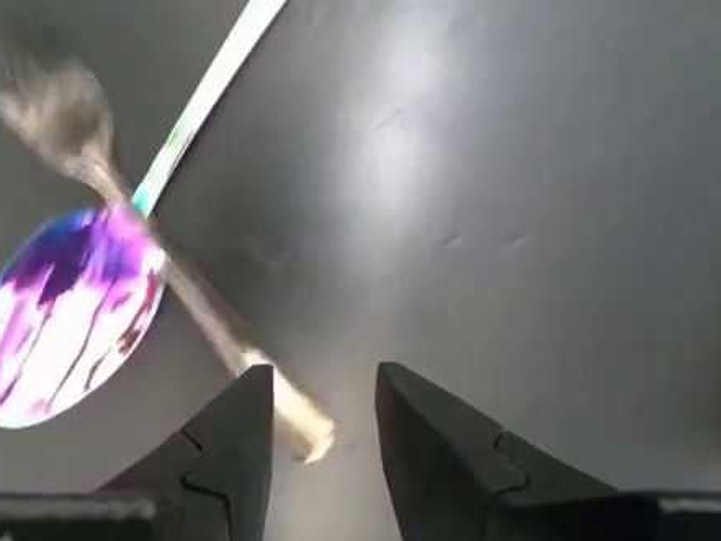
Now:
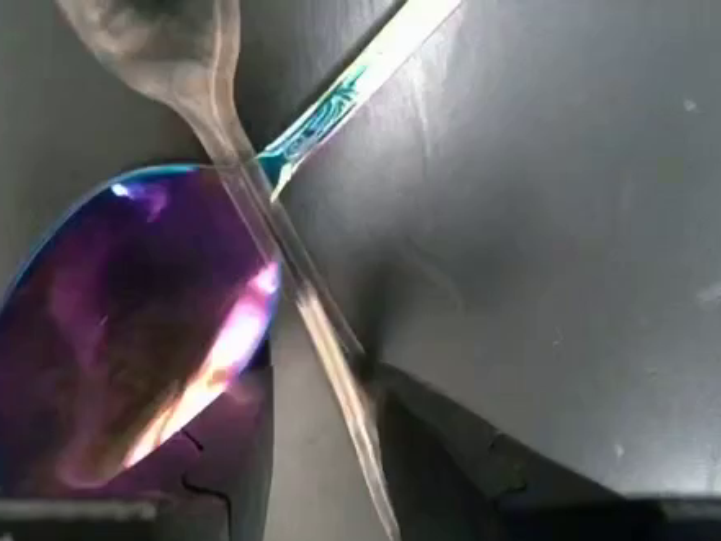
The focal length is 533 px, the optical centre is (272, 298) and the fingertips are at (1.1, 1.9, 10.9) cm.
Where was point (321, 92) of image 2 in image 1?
[166, 143]
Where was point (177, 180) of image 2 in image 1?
[87, 214]
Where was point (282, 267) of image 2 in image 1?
[161, 260]
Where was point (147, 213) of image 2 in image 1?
[69, 240]
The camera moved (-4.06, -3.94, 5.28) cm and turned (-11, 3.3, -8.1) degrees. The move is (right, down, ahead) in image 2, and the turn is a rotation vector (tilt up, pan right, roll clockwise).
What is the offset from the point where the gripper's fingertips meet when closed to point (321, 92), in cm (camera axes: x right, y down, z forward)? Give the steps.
In image 1: (166, 143)
Lens distortion: small
Corrected for the turn = (166, 143) rotated by (11, -3.3, 8.1) degrees = (156, 4)
Parallax in x = 156 − 321 = -165 px
Pixels from centre = 156 − 272 = -116 px
Depth = (focal length × move right − pixels from centre × move ahead) ÷ parallax = (533 × (-4.06) − (-116) × 5.28) ÷ (-165) = (-2163.98 − (-612.48)) ÷ (-165) = -1551.5 ÷ (-165) = 9.4 cm
Right of the camera = (x − centre x) × depth ÷ focal length = (321 − 272) × 9.4 ÷ 533 = 0.9 cm
Down from the camera = (y − centre y) × depth ÷ focal length = (92 − 298) × 9.4 ÷ 533 = -3.6 cm
From the fingertips = (right, down, depth) − fingertips = (0.9, -3.6, 9.4) − (1.1, 1.9, 10.9) = (-0.2, -5.5, -1.5) cm
Would the fingertips close on that exact spot? no
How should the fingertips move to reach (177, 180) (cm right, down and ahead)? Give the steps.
In image 1: (87, 214)
Lens distortion: small
Corrected for the turn = (87, 214) rotated by (11, -3.3, 8.1) degrees = (63, 71)
Parallax in x = 63 − 177 = -114 px
Pixels from centre = 63 − 272 = -209 px
Depth = (focal length × move right − pixels from centre × move ahead) ÷ parallax = (533 × (-4.06) − (-209) × 5.28) ÷ (-114) = (-2163.98 − (-1103.52)) ÷ (-114) = -1060.46 ÷ (-114) = 9.3 cm
Right of the camera = (x − centre x) × depth ÷ focal length = (177 − 272) × 9.3 ÷ 533 = -1.7 cm
Down from the camera = (y − centre y) × depth ÷ focal length = (180 − 298) × 9.3 ÷ 533 = -2.1 cm
From the fingertips = (right, down, depth) − fingertips = (-1.7, -2.1, 9.3) − (1.1, 1.9, 10.9) = (-2.8, -4.0, -1.6) cm
Would the fingertips close on that exact spot? no
